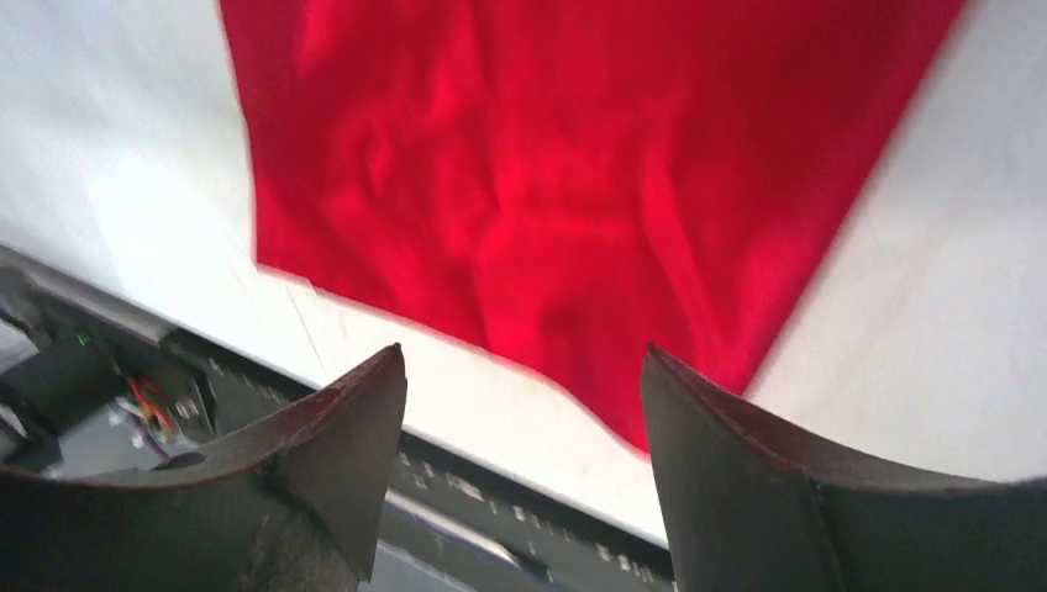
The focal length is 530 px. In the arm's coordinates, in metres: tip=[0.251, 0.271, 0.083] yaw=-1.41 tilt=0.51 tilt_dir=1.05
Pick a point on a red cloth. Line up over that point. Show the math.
Red cloth: at (561, 173)
Going straight down, the gripper lands at: (597, 246)
Error right in the picture ≈ -0.016 m
Error up in the picture ≈ 0.027 m
Picture right, in the arm's axes = (cos(yaw), sin(yaw)) = (cos(-1.41), sin(-1.41)) = (0.160, -0.987)
Picture up, in the arm's axes = (-sin(yaw), cos(yaw)) = (0.987, 0.160)
Move = error right * picture right + error up * picture up = -0.016 * (0.160, -0.987) + 0.027 * (0.987, 0.160) = (0.024, 0.020) m
New position = tip + move = (0.251, 0.271) + (0.024, 0.020) = (0.275, 0.291) m
Length of the move = sqrt(0.024^2 + 0.020^2) = 0.031 m
Lined up to begin with (within 0.02 m)? 0.031 >= 0.02, so no
